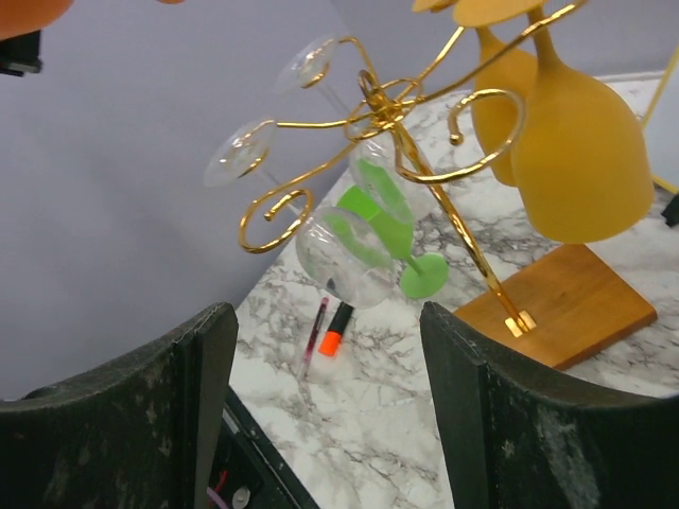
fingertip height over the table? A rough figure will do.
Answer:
13 inches
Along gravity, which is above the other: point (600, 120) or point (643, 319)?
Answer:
point (600, 120)
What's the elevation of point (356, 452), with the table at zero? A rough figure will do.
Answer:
0 inches
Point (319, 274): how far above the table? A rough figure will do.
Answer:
9 inches
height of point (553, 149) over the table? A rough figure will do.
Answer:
10 inches
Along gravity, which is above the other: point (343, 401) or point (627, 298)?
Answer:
point (627, 298)
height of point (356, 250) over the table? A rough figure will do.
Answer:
9 inches
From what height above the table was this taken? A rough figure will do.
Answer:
17 inches
